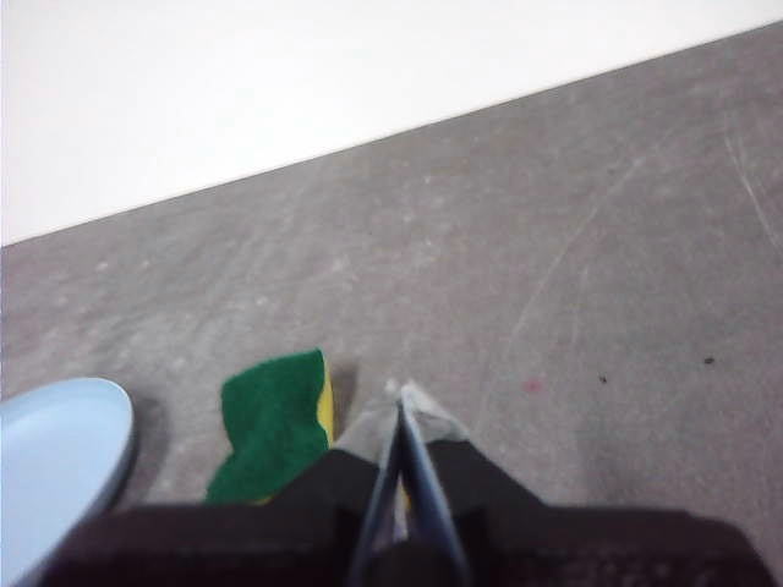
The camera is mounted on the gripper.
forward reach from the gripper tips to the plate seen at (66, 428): 229 millimetres
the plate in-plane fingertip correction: left 246 millimetres, then down 169 millimetres
